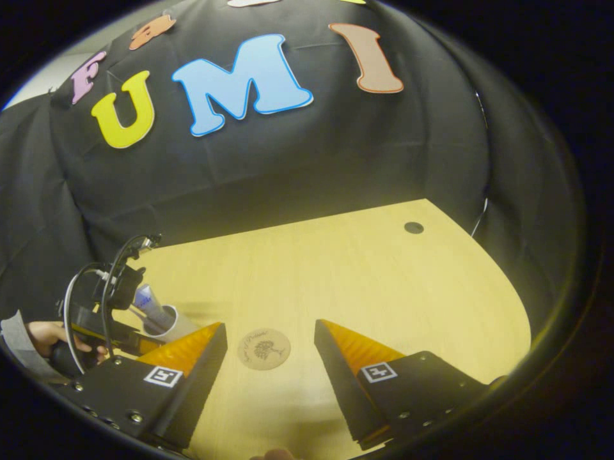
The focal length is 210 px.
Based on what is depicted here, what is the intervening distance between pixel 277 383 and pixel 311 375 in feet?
0.166

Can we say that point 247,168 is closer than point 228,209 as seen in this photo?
Yes

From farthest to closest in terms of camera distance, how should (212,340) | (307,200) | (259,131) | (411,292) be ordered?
(307,200) → (259,131) → (411,292) → (212,340)

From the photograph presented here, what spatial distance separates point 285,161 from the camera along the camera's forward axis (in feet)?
1.719

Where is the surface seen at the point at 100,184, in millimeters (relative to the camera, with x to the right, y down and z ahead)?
(-811, -229, 489)

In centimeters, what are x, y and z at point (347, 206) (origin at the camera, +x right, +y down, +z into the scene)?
(12.4, -8.1, 61.1)

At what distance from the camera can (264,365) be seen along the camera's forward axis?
0.243 metres

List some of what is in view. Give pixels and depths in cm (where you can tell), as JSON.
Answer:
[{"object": "cup", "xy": [167, 321]}, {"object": "coaster", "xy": [263, 349], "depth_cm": 27.1}]

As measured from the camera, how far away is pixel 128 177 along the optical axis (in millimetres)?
505

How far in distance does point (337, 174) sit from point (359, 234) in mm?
192

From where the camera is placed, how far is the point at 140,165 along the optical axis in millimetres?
491

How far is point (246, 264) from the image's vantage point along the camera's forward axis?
0.485 metres

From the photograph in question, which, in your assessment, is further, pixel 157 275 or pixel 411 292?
pixel 157 275

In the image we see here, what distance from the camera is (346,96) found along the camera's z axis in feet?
1.370

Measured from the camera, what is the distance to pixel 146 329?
0.688ft

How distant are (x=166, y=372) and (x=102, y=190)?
0.918 metres

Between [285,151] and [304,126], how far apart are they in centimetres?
9.3

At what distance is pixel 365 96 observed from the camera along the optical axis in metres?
0.418
